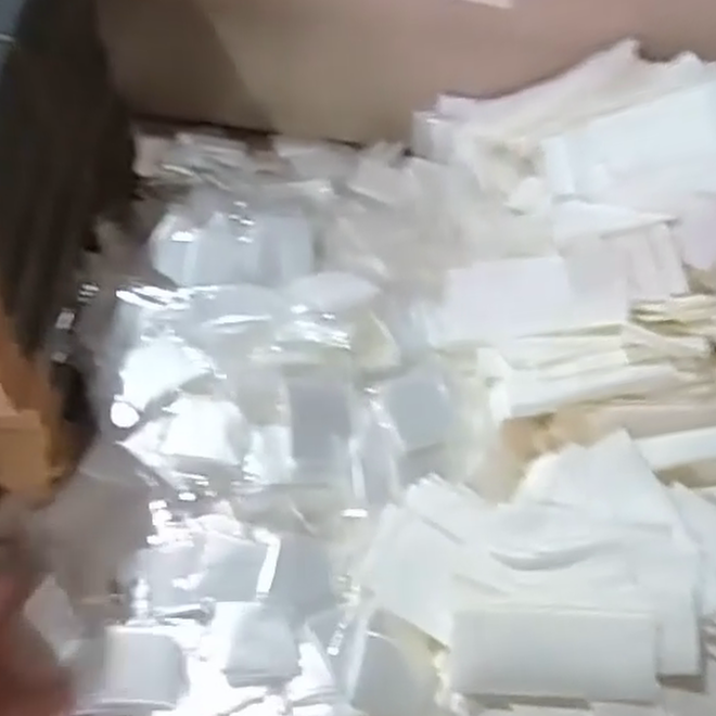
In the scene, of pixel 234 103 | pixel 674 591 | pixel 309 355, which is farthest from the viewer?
pixel 234 103

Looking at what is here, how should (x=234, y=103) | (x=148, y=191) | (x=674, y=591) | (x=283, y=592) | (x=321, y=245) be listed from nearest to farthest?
(x=674, y=591)
(x=283, y=592)
(x=321, y=245)
(x=148, y=191)
(x=234, y=103)

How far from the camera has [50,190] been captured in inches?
18.91

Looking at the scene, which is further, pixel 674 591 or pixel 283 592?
pixel 283 592

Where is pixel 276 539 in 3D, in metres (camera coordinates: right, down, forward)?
(-0.044, 0.099, 0.442)

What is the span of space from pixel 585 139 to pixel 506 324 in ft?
0.358

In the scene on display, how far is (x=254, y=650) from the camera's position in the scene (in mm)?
408

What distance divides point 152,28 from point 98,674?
1.451 feet

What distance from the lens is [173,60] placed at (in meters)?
0.642

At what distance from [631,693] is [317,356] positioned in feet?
0.804

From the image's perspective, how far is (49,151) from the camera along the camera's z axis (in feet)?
1.576

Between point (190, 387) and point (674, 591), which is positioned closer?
point (674, 591)

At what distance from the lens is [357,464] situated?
438 mm

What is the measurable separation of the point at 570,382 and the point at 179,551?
22.9 cm

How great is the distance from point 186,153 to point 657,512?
446mm

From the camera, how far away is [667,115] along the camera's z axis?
0.452m

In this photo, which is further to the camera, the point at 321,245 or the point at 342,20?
the point at 342,20

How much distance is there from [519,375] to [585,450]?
0.199ft

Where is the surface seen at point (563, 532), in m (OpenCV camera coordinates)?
(0.102, 0.086, 0.395)

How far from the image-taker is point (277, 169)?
2.157 feet

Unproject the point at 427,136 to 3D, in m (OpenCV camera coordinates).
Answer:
(0.053, -0.161, 0.631)

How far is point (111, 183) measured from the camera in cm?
57.4

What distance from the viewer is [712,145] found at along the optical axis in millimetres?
438
